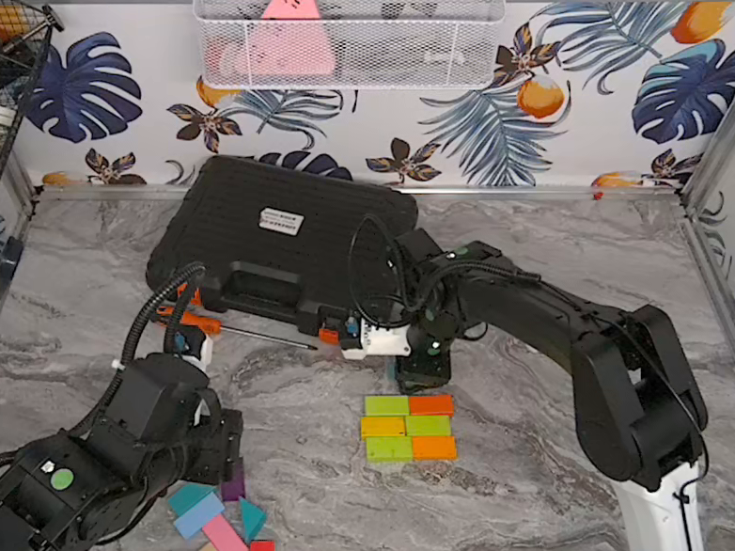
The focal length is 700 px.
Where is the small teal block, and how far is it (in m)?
(253, 521), 0.861 m
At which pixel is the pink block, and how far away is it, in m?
(226, 538), 0.857 m
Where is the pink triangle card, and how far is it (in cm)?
(290, 28), 94.0 cm
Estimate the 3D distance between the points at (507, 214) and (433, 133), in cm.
19.2
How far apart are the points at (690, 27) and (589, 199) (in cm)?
33.1
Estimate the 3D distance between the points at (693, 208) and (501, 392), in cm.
56.4
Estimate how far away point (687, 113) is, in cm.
115.8
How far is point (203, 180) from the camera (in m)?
1.16
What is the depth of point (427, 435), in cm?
93.4
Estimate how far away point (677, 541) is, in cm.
61.2
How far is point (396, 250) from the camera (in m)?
0.84
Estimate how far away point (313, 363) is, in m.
1.03
